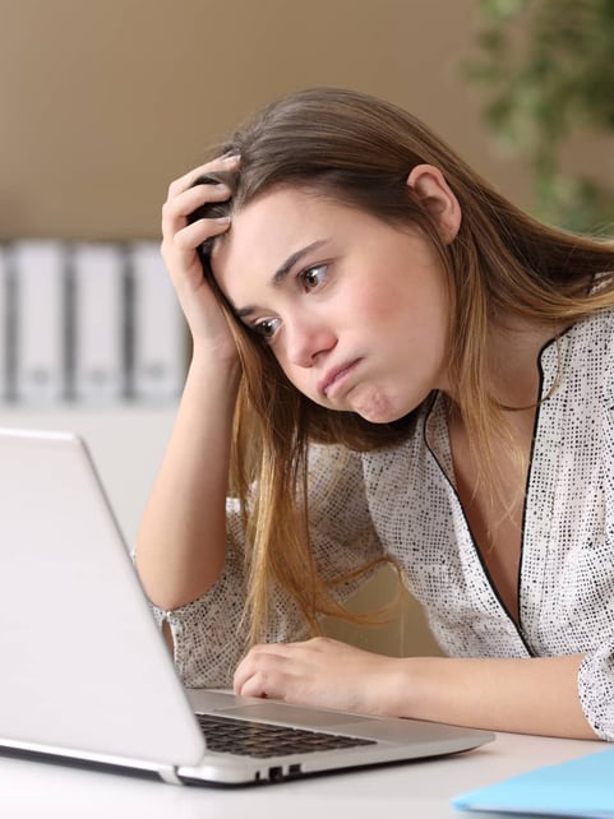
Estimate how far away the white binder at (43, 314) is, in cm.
538.7
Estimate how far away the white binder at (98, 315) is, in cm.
542.2
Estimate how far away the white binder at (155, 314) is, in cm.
544.9
